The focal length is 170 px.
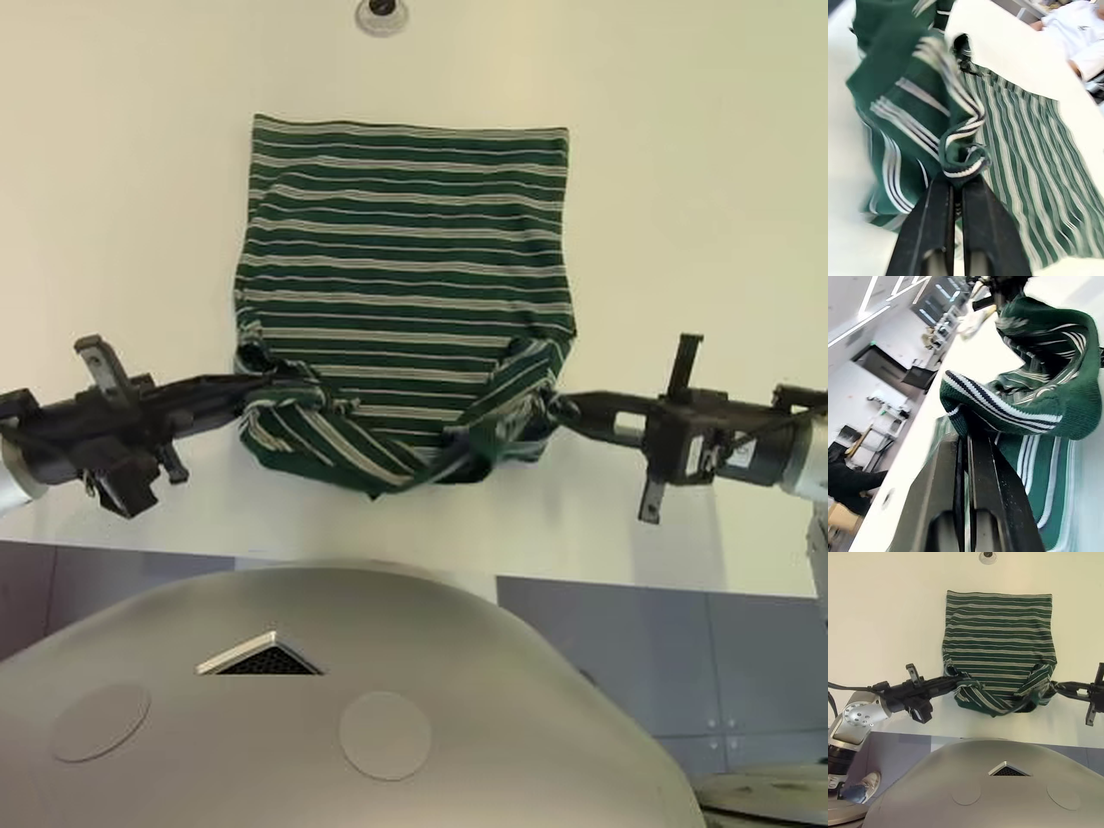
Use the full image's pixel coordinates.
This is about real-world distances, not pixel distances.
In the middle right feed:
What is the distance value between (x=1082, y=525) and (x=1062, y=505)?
0.017m

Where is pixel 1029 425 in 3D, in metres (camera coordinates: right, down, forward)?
(0.029, 0.006, 0.082)

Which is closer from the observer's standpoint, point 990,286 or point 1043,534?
point 1043,534

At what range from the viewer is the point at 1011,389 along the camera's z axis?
0.265 metres

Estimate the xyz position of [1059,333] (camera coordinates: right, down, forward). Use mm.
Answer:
(87, -75, 173)

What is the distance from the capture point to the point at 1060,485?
14.8cm

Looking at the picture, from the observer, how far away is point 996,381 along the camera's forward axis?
0.990ft

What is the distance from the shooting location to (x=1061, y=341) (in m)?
0.177

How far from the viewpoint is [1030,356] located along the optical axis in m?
0.221

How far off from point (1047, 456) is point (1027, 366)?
0.133 meters

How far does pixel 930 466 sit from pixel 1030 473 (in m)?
0.129

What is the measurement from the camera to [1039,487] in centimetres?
15.3

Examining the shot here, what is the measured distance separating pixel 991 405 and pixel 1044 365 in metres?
0.171

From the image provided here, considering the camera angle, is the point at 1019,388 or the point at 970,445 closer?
the point at 970,445

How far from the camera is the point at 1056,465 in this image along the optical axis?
0.158 metres

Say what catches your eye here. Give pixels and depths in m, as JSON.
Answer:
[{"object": "T-shirt", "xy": [1025, 414], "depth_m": 0.078}]

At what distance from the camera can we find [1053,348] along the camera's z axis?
18.9 centimetres

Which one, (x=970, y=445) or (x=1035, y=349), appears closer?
(x=970, y=445)
